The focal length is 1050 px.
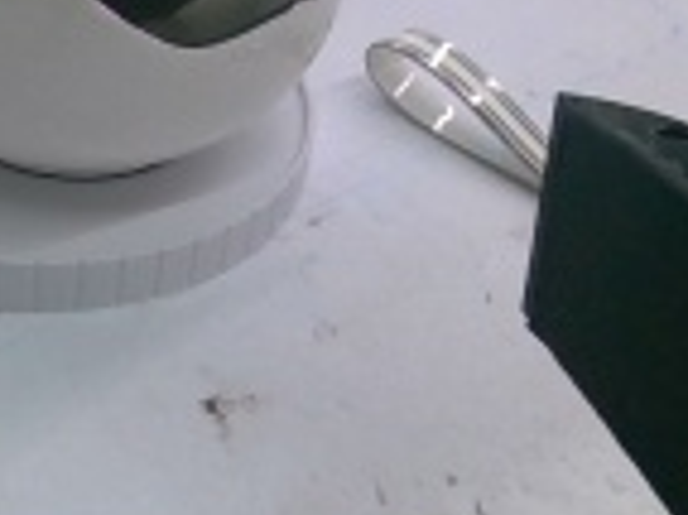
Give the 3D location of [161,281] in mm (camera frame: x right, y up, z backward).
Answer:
(-45, -6, -256)

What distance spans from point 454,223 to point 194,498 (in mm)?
125

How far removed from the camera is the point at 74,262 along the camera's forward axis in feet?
0.791

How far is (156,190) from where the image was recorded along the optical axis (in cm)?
26.8

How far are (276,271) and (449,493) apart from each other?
7.1 cm

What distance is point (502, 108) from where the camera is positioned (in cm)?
33.4

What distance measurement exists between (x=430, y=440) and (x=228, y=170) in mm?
87

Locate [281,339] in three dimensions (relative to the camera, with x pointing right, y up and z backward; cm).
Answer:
(-1.6, -1.9, -25.8)

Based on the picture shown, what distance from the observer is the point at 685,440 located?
0.094 m

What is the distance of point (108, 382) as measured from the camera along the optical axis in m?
0.233

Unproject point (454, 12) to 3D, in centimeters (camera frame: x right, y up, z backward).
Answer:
(4.0, 9.4, -41.3)

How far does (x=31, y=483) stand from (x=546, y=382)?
12.6 centimetres

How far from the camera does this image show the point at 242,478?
0.735ft

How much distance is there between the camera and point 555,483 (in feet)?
0.807

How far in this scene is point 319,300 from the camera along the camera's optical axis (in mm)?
271

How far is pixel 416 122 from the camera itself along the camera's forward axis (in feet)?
1.137

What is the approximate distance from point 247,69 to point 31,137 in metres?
0.052
